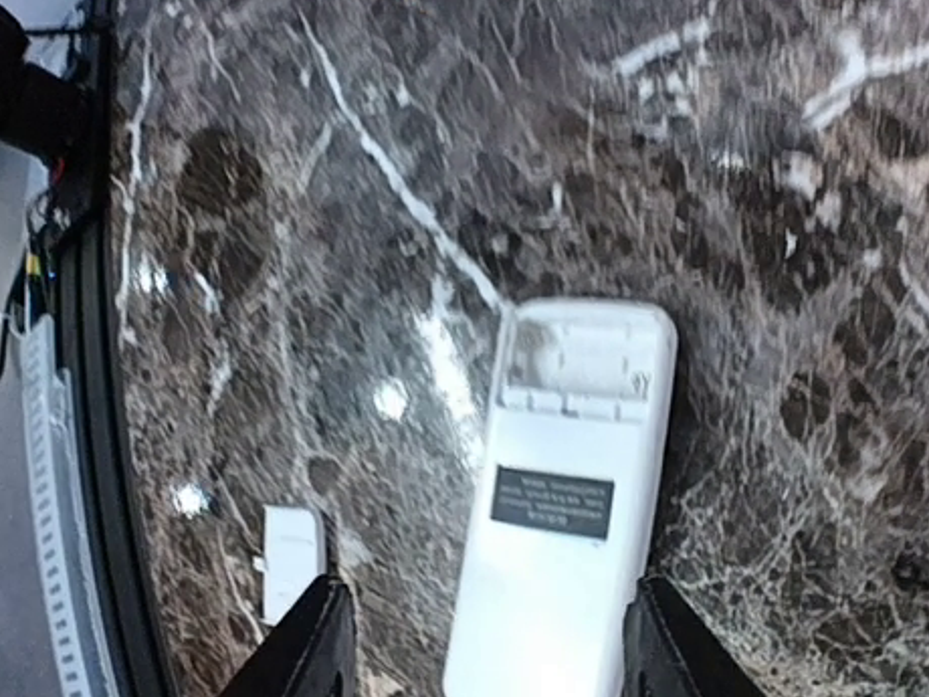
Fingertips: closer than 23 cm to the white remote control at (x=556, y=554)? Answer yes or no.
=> Yes.
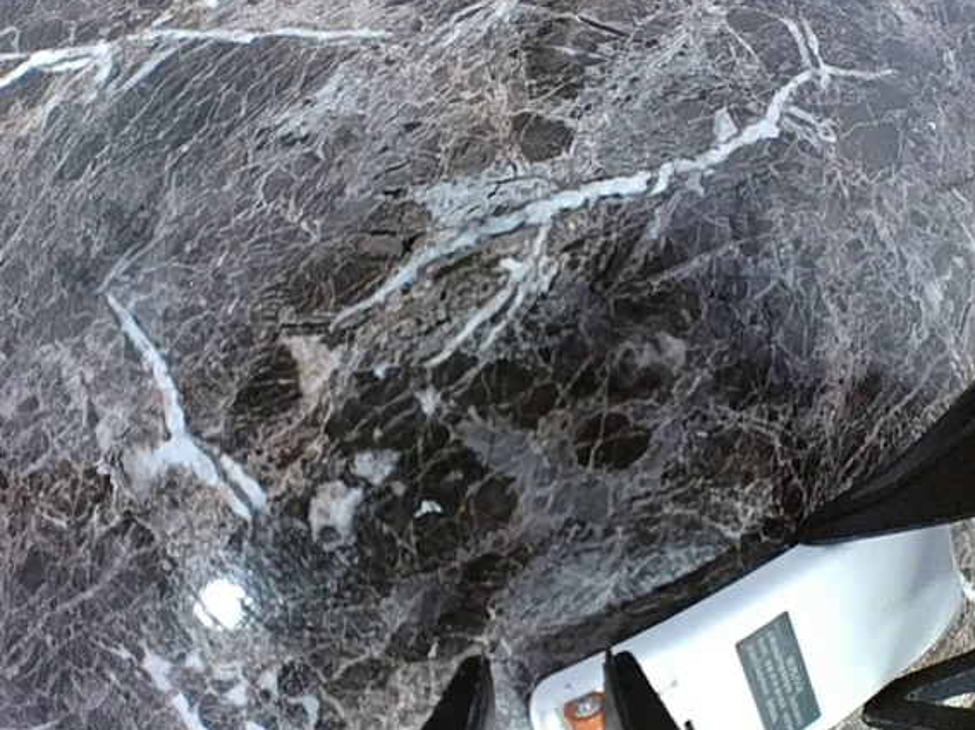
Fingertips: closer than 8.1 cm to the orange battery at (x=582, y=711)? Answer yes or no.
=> Yes.
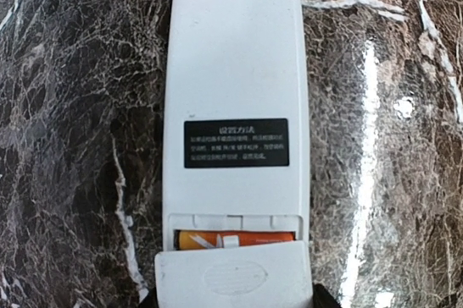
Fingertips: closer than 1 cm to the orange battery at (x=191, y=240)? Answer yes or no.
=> No.
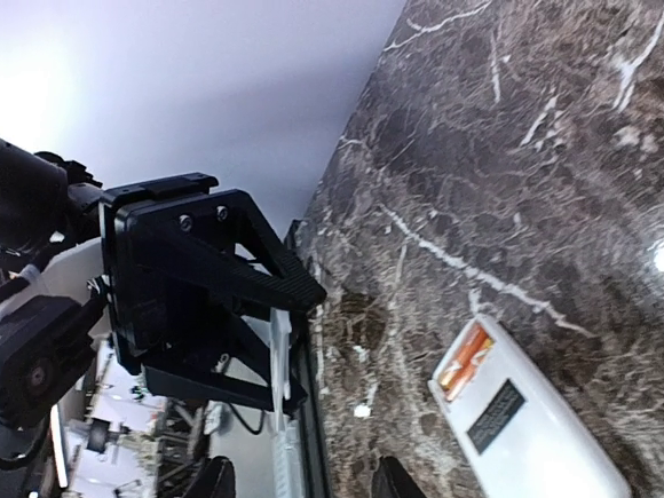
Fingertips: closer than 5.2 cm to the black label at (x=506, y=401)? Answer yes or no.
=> No.
